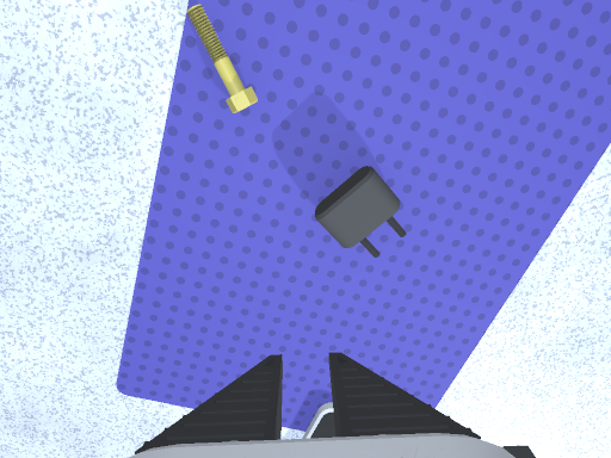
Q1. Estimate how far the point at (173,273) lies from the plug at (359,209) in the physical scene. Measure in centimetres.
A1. 12.0cm

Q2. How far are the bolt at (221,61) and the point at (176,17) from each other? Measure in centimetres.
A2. 3.0cm

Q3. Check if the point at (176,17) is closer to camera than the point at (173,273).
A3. yes

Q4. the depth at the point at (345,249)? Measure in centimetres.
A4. 21.3cm

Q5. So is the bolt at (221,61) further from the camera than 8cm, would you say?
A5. yes

